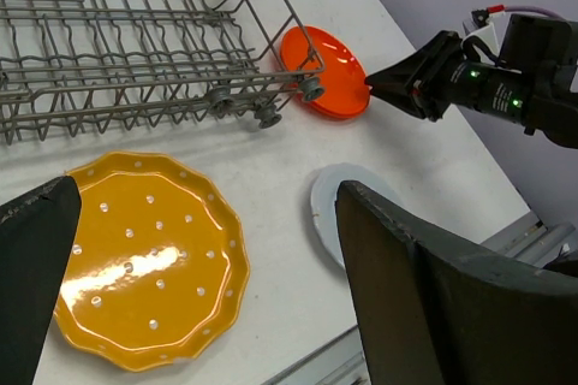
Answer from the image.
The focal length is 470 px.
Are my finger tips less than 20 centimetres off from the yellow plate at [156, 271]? no
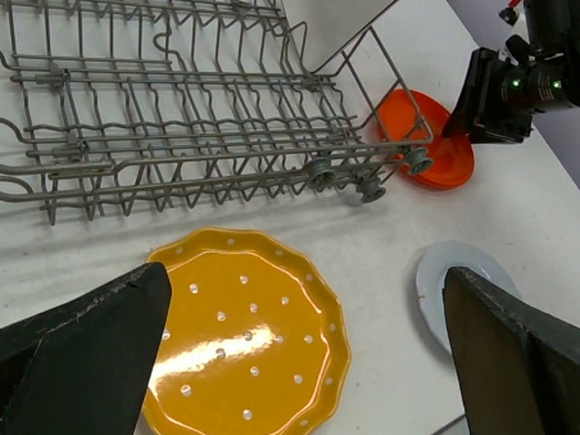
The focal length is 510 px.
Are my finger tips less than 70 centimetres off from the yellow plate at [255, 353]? yes
